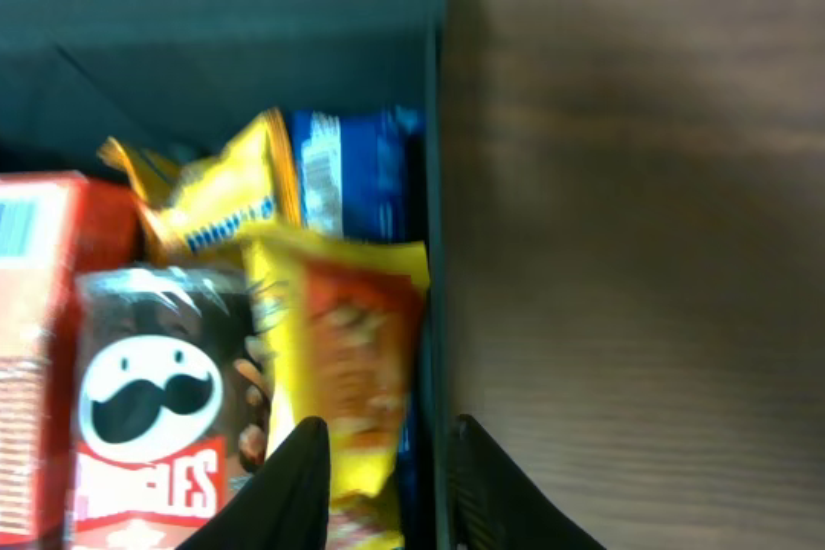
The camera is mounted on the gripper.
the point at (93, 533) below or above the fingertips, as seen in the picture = below
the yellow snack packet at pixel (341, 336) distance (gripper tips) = 45 millimetres
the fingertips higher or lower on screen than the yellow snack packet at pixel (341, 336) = lower
